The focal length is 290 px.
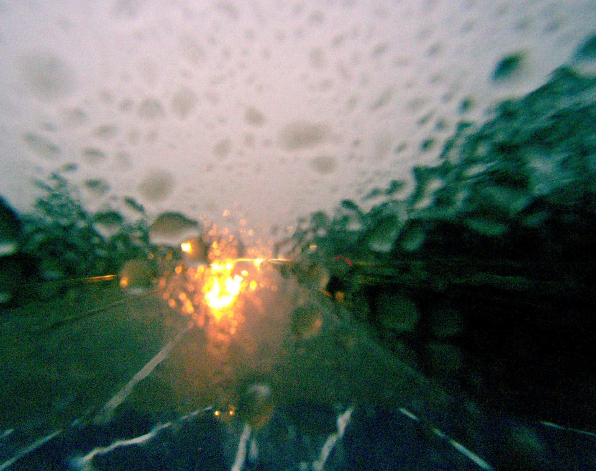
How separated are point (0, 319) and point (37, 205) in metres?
83.0

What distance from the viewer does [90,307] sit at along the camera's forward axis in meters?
9.78

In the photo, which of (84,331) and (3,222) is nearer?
(84,331)

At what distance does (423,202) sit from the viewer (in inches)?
2115

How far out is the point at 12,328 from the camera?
6.46 metres

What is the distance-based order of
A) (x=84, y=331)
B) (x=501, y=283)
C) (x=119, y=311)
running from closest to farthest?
(x=501, y=283), (x=84, y=331), (x=119, y=311)

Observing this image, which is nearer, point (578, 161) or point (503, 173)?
point (578, 161)

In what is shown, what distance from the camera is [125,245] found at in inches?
1604

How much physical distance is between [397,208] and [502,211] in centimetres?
3702

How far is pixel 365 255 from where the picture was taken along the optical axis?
79.8 m

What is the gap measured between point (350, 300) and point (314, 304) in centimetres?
118

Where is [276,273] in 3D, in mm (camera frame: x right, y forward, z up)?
(-2378, 29943, -3983)

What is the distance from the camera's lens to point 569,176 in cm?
4101

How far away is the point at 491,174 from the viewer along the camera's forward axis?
3981 cm

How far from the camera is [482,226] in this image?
46542 mm

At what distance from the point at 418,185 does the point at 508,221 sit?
17658 mm

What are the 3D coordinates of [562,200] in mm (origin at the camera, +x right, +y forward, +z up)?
(32049, 41990, 3948)

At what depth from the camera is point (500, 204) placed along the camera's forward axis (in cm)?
3879

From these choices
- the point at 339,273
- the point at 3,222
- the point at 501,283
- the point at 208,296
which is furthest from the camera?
the point at 3,222

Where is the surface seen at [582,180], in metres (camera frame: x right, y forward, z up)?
(27.03, 33.45, 5.02)

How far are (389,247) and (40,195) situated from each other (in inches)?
3310

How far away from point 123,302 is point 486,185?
4400 cm

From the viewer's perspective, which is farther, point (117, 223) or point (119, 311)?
point (117, 223)
